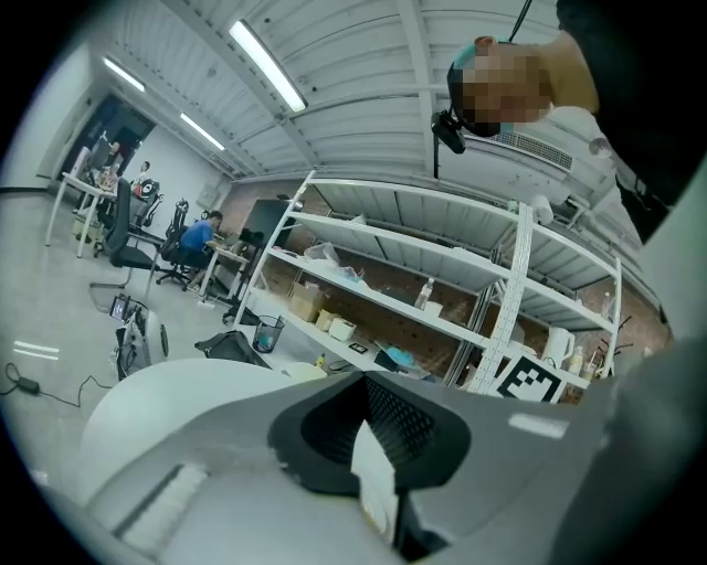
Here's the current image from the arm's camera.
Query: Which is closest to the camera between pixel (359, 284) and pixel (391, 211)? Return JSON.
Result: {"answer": "pixel (359, 284)"}
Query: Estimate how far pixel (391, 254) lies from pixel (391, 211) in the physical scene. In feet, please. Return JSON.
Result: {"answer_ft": 1.4}
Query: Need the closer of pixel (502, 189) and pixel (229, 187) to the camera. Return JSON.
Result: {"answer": "pixel (502, 189)"}
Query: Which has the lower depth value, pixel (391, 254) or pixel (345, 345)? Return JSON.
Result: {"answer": "pixel (345, 345)"}
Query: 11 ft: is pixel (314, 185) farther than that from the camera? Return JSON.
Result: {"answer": false}
